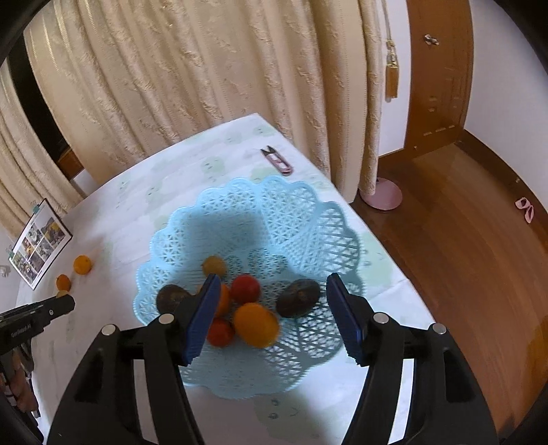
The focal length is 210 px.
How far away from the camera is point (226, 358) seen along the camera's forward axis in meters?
0.15

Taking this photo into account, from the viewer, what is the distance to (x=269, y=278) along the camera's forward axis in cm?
20.8

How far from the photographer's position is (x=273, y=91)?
2.019 ft

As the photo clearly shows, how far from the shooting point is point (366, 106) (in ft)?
2.24

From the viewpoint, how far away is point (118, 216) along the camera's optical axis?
14.08 inches

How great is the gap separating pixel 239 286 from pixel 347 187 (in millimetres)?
953

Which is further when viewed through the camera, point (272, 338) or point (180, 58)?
point (180, 58)

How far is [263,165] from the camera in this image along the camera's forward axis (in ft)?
1.10

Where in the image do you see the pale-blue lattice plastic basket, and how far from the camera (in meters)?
[297, 218], 0.218 meters

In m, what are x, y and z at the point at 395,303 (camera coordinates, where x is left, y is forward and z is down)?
(-0.117, 0.164, 0.075)

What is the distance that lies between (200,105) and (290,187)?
22.00 inches

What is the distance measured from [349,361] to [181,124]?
2.666 feet

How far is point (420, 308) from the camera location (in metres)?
0.15

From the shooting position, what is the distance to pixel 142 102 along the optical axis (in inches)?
21.05

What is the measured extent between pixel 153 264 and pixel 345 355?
20.7 cm

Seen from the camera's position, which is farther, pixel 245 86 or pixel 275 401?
pixel 245 86

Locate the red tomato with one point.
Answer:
(244, 290)

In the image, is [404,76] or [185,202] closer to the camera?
[185,202]

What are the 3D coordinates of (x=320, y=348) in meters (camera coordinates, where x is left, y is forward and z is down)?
(-0.034, 0.126, 0.087)
